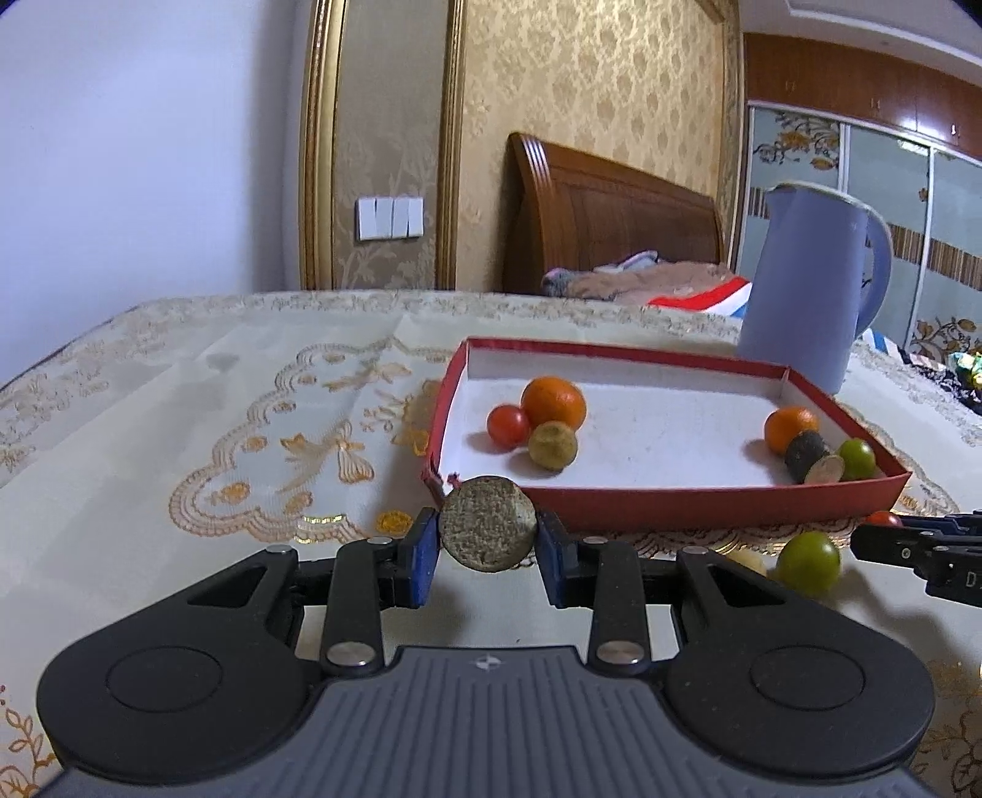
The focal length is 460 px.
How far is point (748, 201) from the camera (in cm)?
300.5
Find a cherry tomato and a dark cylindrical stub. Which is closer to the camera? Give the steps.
Cherry tomato: pixel (509, 428), depth ≈ 28.2 cm
Dark cylindrical stub: pixel (813, 464), depth ≈ 23.9 cm
Depths: 23.9 < 28.2
Answer: dark cylindrical stub
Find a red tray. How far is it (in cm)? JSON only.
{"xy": [673, 453], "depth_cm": 29.4}
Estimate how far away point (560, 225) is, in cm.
126.8
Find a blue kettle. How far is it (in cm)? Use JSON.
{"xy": [806, 311], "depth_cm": 41.0}
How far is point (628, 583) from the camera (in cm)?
8.1
